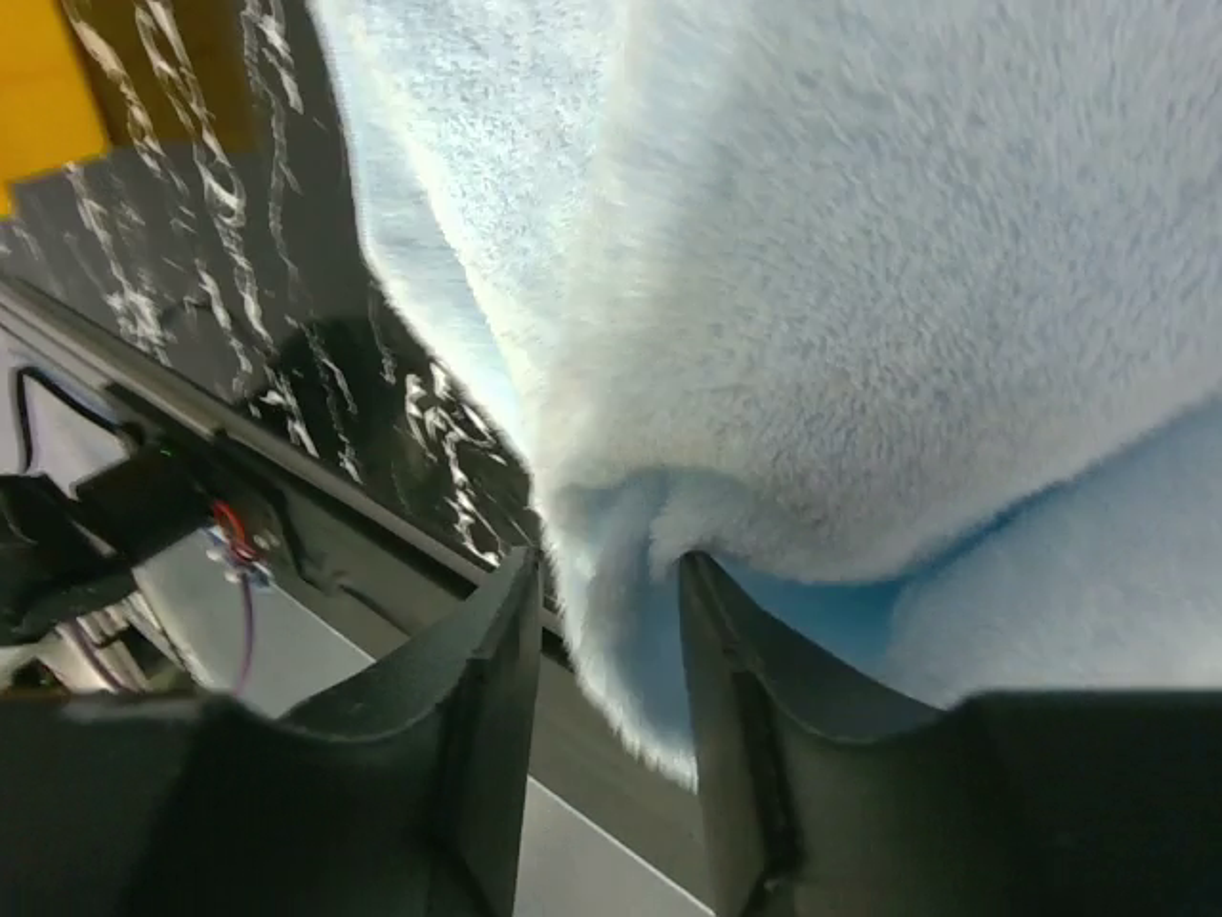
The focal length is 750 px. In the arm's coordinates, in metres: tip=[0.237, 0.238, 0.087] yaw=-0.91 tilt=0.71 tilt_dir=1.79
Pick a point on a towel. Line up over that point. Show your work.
Towel: pixel (829, 295)
Going straight down, the gripper lands at: (609, 564)
Gap right in the image ≈ 0.025 m
Gap up in the image ≈ 0.052 m
Image right, in the arm's axes = (cos(yaw), sin(yaw)) = (cos(-0.91), sin(-0.91)) = (0.614, -0.790)
Image up, in the arm's axes = (-sin(yaw), cos(yaw)) = (0.790, 0.614)
Move = gap right * image right + gap up * image up = 0.025 * (0.614, -0.790) + 0.052 * (0.790, 0.614) = (0.056, 0.012) m
New position = tip + move = (0.237, 0.238) + (0.056, 0.012) = (0.293, 0.250) m
Distance to move = sqrt(0.056^2 + 0.012^2) = 0.057 m
Lined up already (within 0.02 m)? 0.057 >= 0.02, so no
